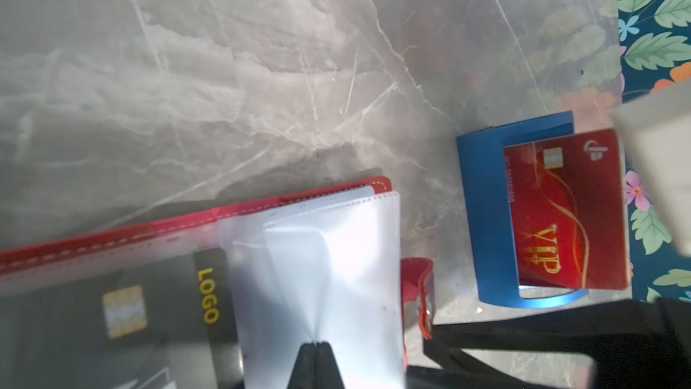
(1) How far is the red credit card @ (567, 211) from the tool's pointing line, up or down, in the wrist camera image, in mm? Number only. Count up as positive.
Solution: 6
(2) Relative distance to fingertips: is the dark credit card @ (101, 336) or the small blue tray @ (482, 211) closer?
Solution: dark credit card
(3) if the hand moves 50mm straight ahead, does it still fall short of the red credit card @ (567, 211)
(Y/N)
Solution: Y
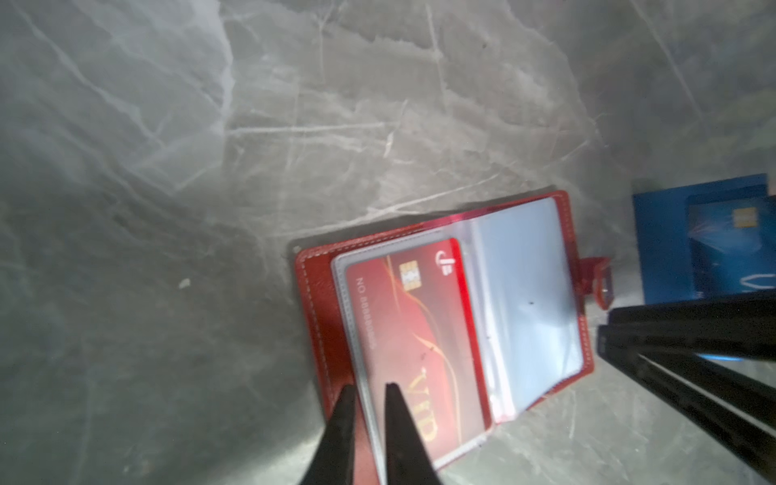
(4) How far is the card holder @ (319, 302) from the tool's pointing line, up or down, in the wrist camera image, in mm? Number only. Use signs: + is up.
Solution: 20
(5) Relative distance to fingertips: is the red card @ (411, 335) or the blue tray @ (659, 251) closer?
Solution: red card
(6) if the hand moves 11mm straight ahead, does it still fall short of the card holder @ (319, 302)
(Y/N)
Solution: Y
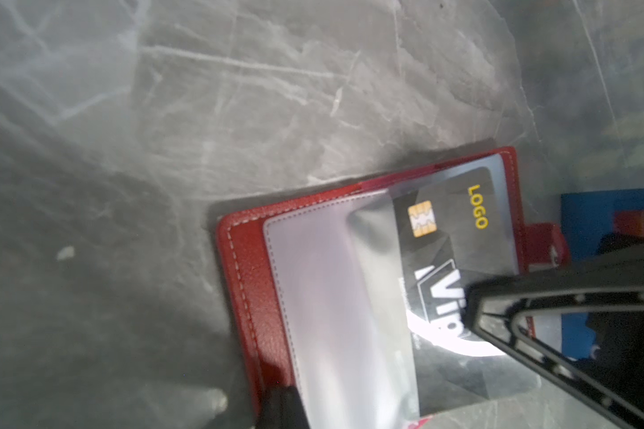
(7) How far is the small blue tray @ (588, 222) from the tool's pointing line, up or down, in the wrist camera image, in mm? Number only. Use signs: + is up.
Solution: 7
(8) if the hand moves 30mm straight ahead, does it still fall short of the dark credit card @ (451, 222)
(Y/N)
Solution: Y
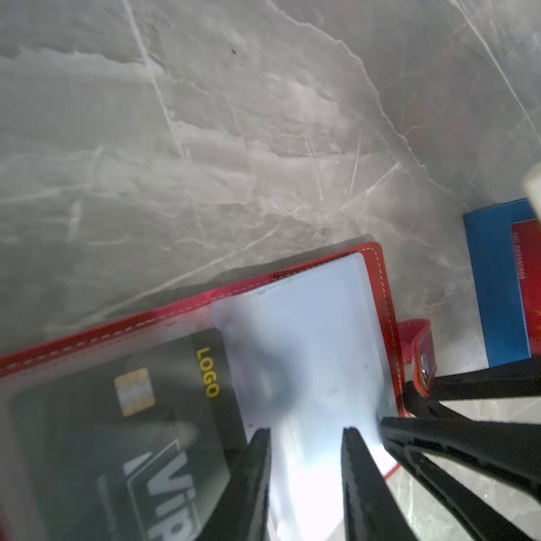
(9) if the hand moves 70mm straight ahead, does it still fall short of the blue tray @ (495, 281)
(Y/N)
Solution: Y
